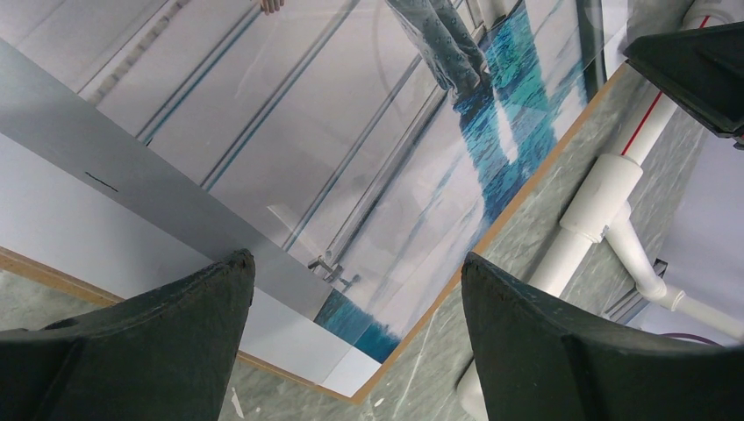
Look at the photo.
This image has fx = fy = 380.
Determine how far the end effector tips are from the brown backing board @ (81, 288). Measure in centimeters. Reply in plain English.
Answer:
The distance from the fingertips to the brown backing board @ (81, 288) is 9.3 centimetres.
